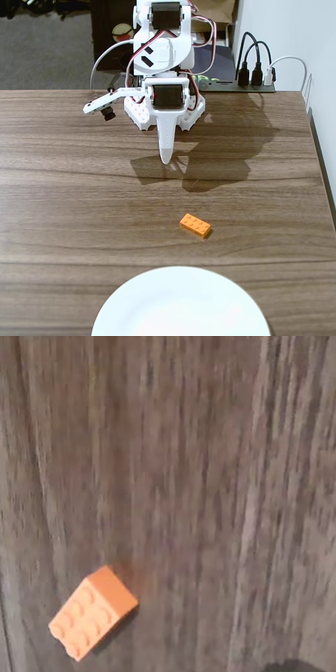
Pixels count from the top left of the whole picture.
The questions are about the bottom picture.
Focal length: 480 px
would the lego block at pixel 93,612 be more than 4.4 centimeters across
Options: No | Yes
No
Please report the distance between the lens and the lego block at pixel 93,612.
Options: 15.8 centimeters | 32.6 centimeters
15.8 centimeters
